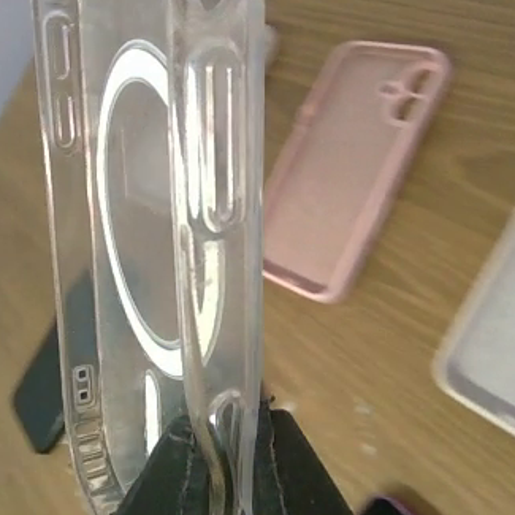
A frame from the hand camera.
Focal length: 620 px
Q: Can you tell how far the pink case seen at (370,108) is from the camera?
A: That's 14.1 inches.
